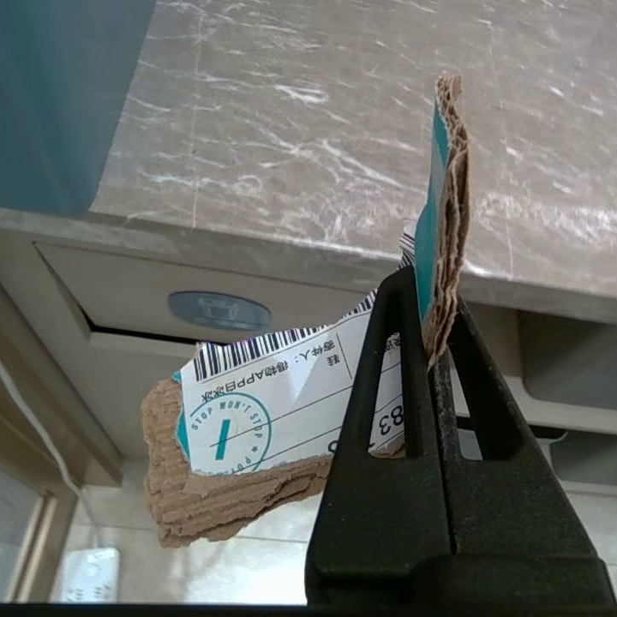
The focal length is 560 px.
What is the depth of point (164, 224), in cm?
34.8
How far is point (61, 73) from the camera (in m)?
0.259
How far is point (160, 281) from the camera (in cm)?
48.9
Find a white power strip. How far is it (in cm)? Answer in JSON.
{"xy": [89, 572], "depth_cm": 98.7}
